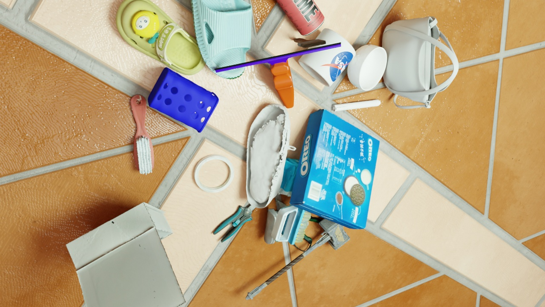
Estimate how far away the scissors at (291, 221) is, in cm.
104.7
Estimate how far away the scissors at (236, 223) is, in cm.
97.8
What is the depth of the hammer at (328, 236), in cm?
104.2
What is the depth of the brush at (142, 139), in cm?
82.1
